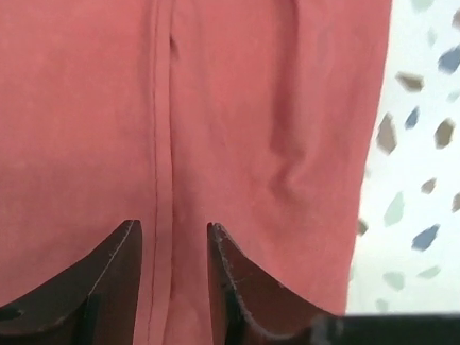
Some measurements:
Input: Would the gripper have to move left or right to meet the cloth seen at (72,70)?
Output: Left.
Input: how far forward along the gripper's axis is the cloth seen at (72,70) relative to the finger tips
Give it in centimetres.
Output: 6.9 centimetres.
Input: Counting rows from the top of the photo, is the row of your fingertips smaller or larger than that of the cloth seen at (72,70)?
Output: Larger.
